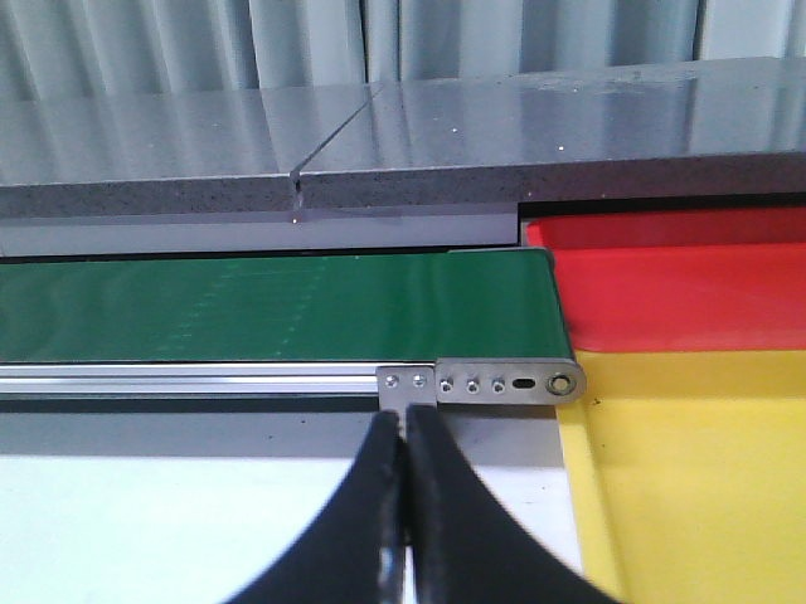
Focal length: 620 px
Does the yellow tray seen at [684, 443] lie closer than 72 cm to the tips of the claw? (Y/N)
Y
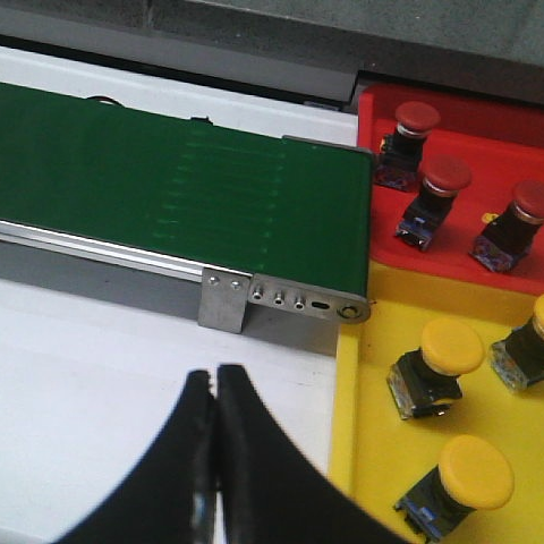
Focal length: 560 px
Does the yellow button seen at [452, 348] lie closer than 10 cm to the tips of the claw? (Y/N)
N
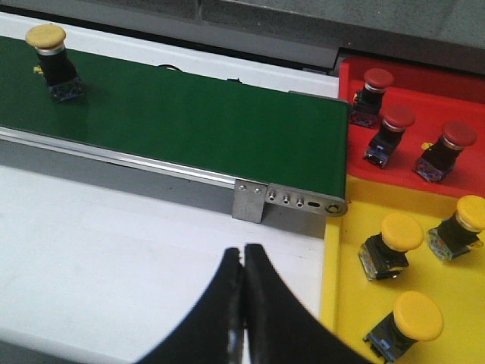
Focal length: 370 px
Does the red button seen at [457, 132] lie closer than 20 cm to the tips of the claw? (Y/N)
N
